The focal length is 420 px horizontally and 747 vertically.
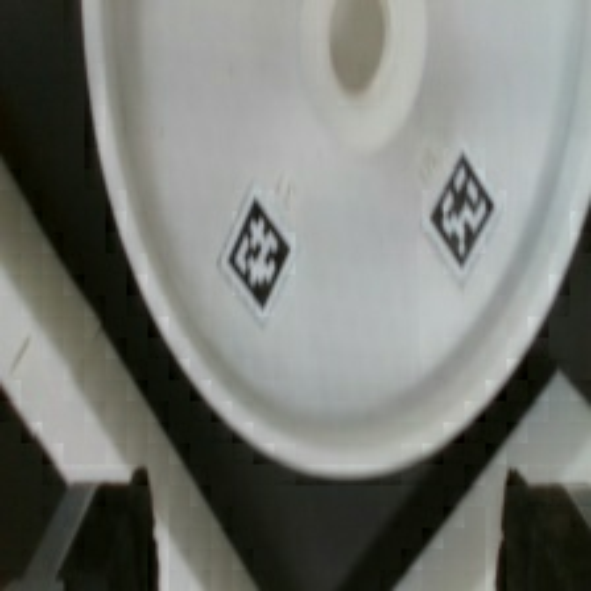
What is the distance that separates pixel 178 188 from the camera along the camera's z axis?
17.4 centimetres

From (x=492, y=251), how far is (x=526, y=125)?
32 mm

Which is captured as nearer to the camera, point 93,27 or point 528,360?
point 93,27

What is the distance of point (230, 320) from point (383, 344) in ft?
0.227

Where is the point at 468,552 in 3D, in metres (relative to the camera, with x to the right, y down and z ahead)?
(0.077, 0.067, 0.190)

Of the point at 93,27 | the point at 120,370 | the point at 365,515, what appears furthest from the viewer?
the point at 365,515

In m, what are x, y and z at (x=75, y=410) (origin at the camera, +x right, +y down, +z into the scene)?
(-0.087, 0.026, 0.163)

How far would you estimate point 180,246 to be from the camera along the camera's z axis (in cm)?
17.8

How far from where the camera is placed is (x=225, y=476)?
20.0 centimetres

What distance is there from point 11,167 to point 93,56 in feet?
0.167

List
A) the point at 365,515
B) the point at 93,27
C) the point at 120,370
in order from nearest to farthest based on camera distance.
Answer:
the point at 93,27, the point at 120,370, the point at 365,515

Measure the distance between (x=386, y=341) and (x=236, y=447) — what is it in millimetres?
76

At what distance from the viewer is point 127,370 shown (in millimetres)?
190

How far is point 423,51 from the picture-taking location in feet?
0.556

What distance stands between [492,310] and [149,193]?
5.97 inches

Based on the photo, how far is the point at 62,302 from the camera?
172mm

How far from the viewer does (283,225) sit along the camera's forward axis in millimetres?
179

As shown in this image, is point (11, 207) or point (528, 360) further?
point (528, 360)

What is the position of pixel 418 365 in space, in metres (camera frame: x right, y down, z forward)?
(0.054, 0.019, 0.191)

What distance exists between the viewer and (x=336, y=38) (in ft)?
0.550

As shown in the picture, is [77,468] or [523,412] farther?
[523,412]

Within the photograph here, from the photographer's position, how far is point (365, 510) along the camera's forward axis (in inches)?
8.11

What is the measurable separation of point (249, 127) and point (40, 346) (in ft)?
0.305
